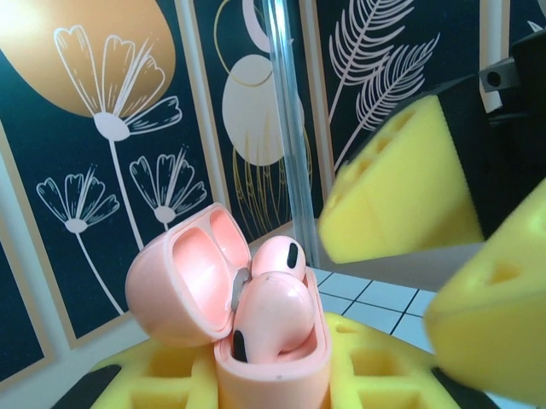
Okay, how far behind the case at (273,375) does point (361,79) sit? about 66.9cm
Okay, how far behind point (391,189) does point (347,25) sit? about 59.1cm
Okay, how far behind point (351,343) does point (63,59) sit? about 39.5cm
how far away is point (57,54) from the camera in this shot about 46.0cm
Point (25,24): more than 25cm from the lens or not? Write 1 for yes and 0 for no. 1
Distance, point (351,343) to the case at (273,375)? about 2.5cm
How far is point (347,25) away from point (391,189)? about 71.1cm
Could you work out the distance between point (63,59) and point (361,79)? about 55.0cm
